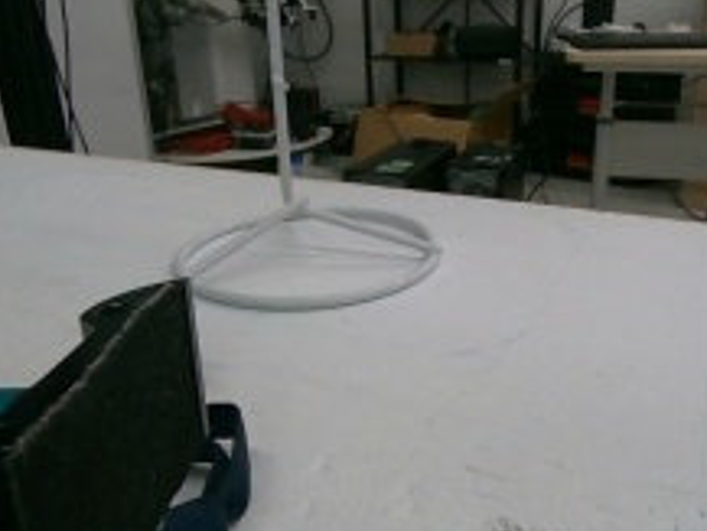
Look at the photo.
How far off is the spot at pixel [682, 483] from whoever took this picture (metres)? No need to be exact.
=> Looks like 0.19 metres.
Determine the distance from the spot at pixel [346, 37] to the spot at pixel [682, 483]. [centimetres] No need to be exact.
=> Somewhere around 349 centimetres.
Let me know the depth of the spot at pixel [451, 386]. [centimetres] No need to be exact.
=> Depth: 25 centimetres.
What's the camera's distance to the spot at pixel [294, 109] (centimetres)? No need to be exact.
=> It's about 342 centimetres away.
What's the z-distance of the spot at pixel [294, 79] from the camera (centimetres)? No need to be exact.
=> It's 365 centimetres away.
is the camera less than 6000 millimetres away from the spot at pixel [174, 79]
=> yes
